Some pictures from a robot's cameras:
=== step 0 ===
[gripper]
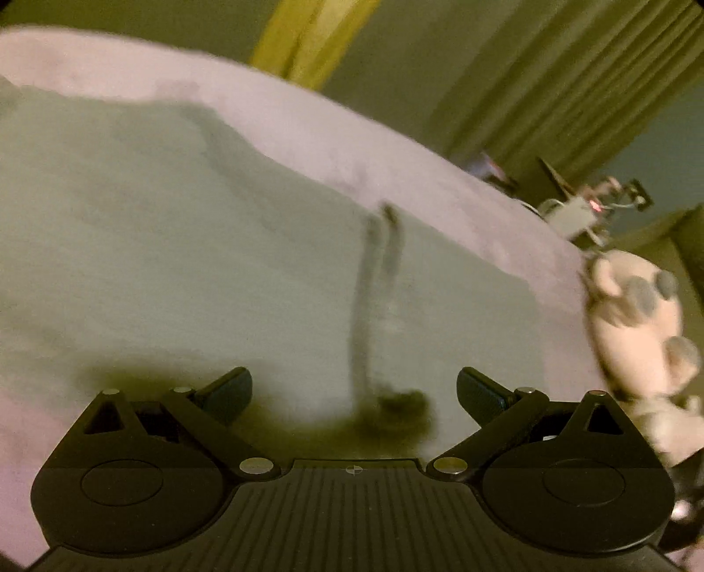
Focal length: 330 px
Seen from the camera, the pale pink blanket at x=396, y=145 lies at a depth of 49 cm.
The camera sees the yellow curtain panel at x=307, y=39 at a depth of 86 cm.
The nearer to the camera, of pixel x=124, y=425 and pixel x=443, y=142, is pixel x=124, y=425.
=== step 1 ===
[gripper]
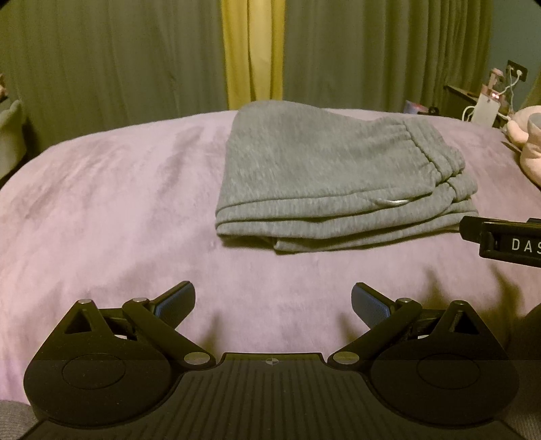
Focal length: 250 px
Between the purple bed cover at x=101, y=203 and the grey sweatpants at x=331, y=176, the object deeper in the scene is the purple bed cover.
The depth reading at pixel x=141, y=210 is 34 cm.
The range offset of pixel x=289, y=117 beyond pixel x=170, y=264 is 10 cm.
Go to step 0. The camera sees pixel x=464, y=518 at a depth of 5 cm.
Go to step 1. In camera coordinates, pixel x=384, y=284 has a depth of 26 cm.
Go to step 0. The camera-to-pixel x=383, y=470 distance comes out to 6 cm.
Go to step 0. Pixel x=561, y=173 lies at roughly 145 cm from the camera.
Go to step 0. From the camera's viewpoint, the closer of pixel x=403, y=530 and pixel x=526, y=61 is pixel x=403, y=530.
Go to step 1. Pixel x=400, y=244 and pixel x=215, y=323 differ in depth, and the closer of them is pixel x=215, y=323.
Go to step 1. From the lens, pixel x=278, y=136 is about 35 cm away.
